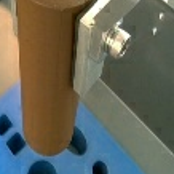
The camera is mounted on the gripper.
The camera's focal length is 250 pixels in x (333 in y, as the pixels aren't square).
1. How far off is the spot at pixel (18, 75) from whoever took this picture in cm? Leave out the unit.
47.6
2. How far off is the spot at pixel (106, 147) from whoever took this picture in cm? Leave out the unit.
38.0
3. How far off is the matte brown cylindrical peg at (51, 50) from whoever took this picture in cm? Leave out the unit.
12.0
